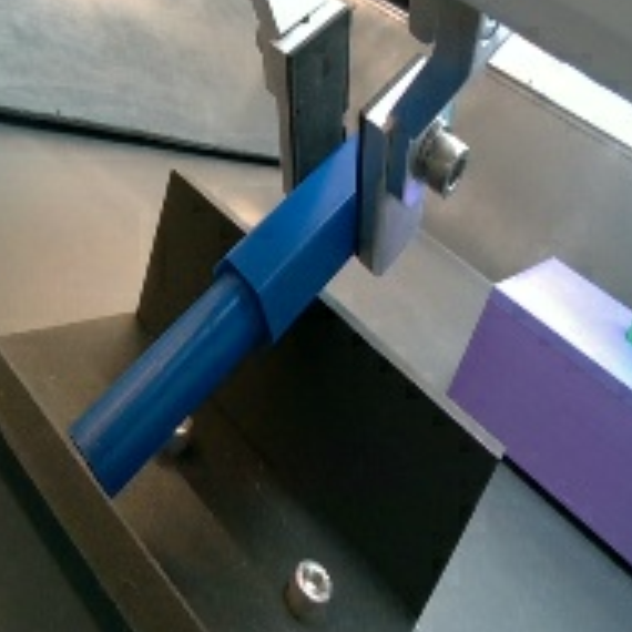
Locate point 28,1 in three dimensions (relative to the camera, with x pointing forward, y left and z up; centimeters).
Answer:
(28.6, 16.0, 13.1)

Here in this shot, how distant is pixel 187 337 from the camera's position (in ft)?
0.397

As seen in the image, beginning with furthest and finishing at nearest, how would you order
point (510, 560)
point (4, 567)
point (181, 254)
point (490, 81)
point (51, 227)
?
point (490, 81), point (51, 227), point (510, 560), point (181, 254), point (4, 567)

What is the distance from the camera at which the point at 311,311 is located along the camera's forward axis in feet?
0.478

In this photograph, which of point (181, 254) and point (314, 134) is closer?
point (314, 134)

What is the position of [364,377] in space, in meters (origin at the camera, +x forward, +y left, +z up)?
(0.139, -0.013, -0.012)

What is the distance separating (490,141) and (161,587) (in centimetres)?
52.5

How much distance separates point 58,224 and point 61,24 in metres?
0.135

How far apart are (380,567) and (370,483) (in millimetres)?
17

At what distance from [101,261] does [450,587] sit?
0.162 m

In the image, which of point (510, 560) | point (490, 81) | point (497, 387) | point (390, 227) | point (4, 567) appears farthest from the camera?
point (490, 81)

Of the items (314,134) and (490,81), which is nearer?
(314,134)

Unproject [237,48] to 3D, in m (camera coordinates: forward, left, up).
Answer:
(0.446, 0.067, 0.173)

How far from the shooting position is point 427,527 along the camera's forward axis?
0.133m

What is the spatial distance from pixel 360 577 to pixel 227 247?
8.1cm

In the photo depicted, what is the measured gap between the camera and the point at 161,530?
0.121m

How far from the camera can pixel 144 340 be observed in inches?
6.83

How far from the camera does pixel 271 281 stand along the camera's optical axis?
12.5 centimetres

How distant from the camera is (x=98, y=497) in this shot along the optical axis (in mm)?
80

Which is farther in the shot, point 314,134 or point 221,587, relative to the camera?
point 314,134

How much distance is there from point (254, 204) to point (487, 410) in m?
0.194

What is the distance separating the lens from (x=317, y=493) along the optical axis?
0.487 ft

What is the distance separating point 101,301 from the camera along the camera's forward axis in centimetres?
19.3
